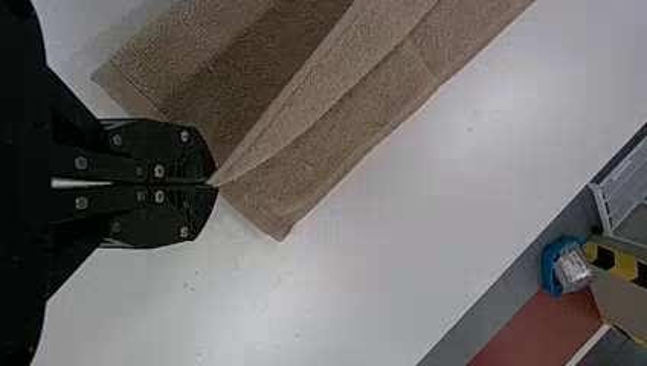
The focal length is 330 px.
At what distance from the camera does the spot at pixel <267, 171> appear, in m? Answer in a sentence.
Seen from the camera, the spot at pixel <267, 171> lies at a depth of 0.246m.
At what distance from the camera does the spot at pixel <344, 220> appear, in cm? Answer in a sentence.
The z-distance from the camera to the spot at pixel <344, 220> is 29.6cm.
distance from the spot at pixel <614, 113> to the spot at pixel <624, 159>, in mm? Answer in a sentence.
Taking depth into account, the spot at pixel <614, 113> and the spot at pixel <624, 159> are 1760mm apart.
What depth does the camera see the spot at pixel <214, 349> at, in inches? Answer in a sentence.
The distance between the lens and the spot at pixel <214, 349> is 11.0in.
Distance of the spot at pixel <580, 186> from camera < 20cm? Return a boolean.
False
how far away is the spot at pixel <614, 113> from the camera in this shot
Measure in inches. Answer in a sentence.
In this image, the depth of the spot at pixel <614, 113> is roughly 15.9in.
